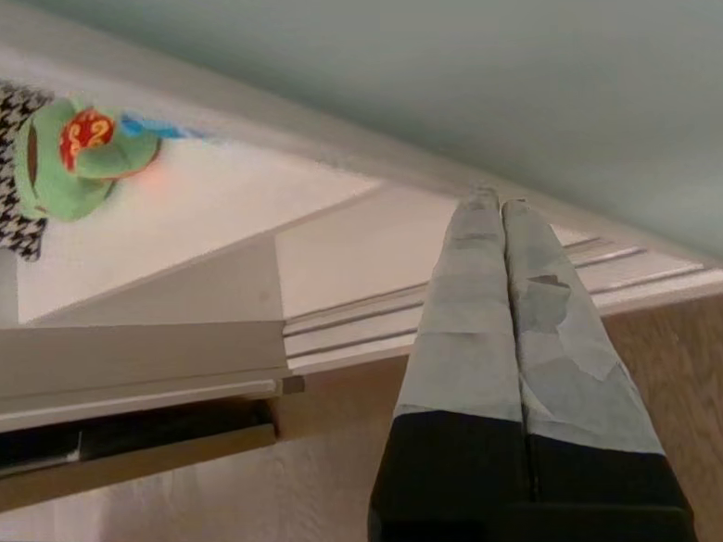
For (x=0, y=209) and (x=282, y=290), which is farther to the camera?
(x=282, y=290)

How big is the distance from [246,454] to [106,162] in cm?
89.5

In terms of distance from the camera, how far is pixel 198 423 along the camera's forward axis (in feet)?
3.95

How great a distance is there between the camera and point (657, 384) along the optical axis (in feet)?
2.66

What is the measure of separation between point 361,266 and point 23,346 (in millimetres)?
503

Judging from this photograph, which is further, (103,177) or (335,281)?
(335,281)

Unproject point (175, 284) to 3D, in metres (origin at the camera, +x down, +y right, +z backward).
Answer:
(0.021, -0.293, -1.009)

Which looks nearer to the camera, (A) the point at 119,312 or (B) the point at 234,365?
(A) the point at 119,312

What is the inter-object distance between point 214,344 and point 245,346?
67mm

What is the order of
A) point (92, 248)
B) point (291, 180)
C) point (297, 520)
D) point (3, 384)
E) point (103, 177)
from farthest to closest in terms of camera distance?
point (297, 520), point (3, 384), point (92, 248), point (103, 177), point (291, 180)

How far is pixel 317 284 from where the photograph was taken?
1125 millimetres

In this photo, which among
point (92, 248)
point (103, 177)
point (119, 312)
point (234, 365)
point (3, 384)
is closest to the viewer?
point (103, 177)

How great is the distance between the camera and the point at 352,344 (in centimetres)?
107.7

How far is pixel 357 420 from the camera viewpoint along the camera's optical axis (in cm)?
114.7

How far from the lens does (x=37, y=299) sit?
780 millimetres

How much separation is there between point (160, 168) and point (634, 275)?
1.979 feet

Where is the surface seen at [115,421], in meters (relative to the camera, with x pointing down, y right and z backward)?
(0.259, -0.419, -1.106)

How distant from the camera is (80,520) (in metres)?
1.72

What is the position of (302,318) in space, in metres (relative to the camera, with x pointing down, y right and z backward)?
(0.088, -0.105, -1.151)

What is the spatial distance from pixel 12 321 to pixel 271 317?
43.4 centimetres

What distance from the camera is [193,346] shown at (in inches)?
40.64

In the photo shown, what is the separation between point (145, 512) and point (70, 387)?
0.81 metres

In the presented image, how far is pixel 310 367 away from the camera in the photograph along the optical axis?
1150 millimetres
